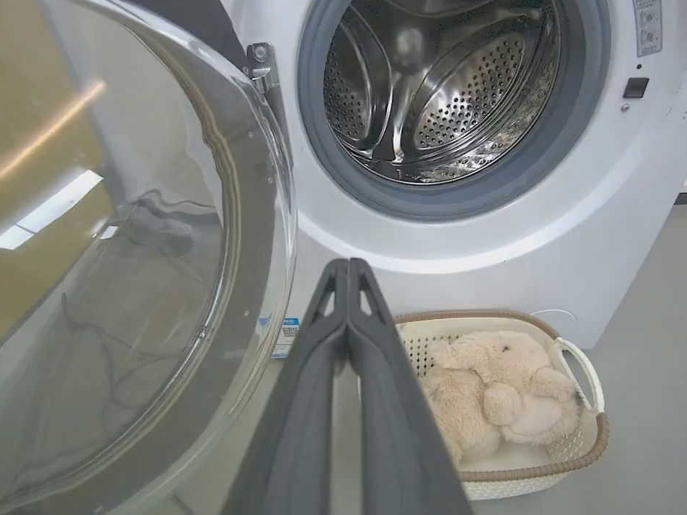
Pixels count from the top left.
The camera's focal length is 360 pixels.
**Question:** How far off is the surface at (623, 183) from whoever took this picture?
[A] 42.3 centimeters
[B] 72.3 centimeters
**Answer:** [A]

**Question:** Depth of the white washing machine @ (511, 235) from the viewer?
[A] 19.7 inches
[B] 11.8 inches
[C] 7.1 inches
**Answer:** [A]

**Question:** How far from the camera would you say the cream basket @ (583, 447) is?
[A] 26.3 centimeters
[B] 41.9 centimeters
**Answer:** [B]

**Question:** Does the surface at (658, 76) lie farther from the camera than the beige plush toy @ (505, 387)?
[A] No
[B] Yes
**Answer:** [A]

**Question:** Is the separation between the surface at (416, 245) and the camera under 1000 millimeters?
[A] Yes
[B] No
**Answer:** [A]

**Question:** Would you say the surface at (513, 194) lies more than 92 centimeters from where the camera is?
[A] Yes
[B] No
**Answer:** [B]

